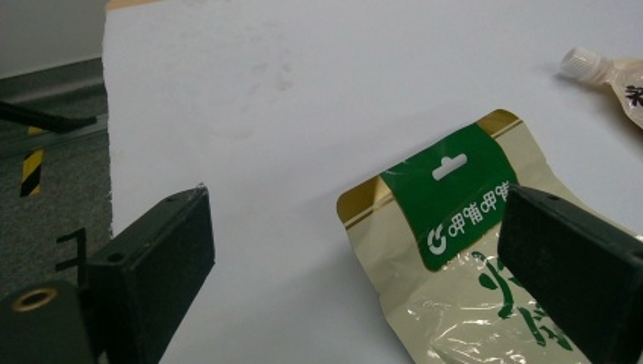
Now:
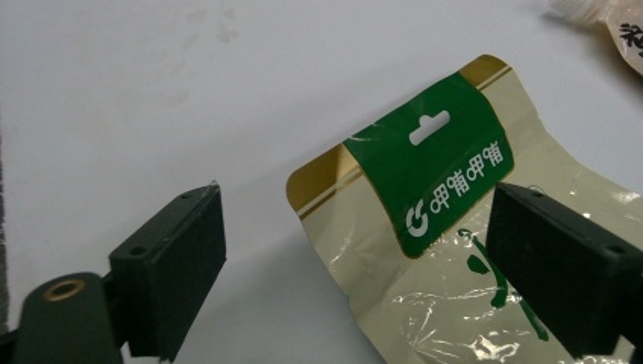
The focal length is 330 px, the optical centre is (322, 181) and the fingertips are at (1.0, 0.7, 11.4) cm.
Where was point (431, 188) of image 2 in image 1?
[450, 216]
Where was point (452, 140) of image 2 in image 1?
[469, 178]
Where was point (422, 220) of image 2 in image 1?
[441, 241]
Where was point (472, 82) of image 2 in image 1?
[487, 131]
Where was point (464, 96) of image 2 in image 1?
[480, 142]
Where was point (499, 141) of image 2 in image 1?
[510, 181]
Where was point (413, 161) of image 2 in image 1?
[435, 193]
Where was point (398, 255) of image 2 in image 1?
[420, 267]
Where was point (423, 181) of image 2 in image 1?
[443, 209]
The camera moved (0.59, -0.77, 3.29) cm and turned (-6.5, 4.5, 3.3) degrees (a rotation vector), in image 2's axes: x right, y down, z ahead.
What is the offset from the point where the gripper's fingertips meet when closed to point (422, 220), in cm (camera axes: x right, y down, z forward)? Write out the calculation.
Same point in image 1: (441, 241)
Lens distortion: small
With the camera's turn undone = (441, 241) rotated by (6.5, -4.5, -3.3) degrees = (413, 196)
Parallax in y = 196 − 220 = -24 px
Pixels from centre = 196 − 181 = 15 px
Depth = (focal length × move down − pixels from centre × move ahead) / parallax = (330 × (-0.77) − 15 × 3.29) / (-24) = (-254.1 − 49.35) / (-24) = -303.45 / (-24) = 12.6 cm
Right of the camera = (x − centre x) × depth / focal length = (422 − 322) × 12.6 / 330 = 3.8 cm
Down from the camera = (y − centre y) × depth / focal length = (220 − 181) × 12.6 / 330 = 1.5 cm
From the fingertips = (right, down, depth) − fingertips = (3.8, 1.5, 12.6) − (1.0, 0.7, 11.4) = (2.8, 0.8, 1.2) cm
Between the fingers? maybe
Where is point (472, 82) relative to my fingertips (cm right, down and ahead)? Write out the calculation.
Same point in image 1: (487, 131)
Lens distortion: small
With the camera's turn undone = (487, 131) rotated by (6.5, -4.5, -3.3) degrees = (455, 86)
Parallax in x = 455 − 472 = -17 px
Pixels from centre = 455 − 322 = 133 px
Depth = (focal length × move right − pixels from centre × move ahead) / parallax = (330 × 0.59 − 133 × 3.29) / (-17) = (194.7 − 437.57) / (-17) = -242.87 / (-17) = 14.3 cm
Right of the camera = (x − centre x) × depth / focal length = (472 − 322) × 14.3 / 330 = 6.5 cm
Down from the camera = (y − centre y) × depth / focal length = (82 − 181) × 14.3 / 330 = -4.3 cm
From the fingertips = (right, down, depth) − fingertips = (6.5, -4.3, 14.3) − (1.0, 0.7, 11.4) = (5.5, -5.0, 2.9) cm
Between the fingers? no
